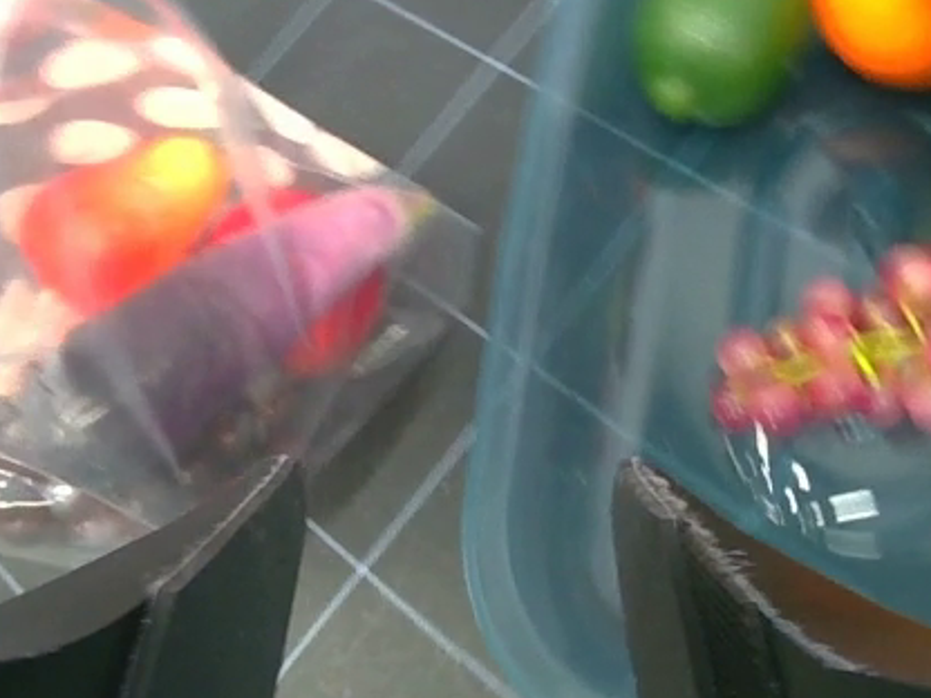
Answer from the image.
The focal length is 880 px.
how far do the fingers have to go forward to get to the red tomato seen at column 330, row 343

12.9 centimetres.

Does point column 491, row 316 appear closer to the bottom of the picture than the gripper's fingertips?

No.

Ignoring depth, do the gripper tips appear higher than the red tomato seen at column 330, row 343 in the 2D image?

No.

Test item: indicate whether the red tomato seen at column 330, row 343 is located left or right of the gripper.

Left.

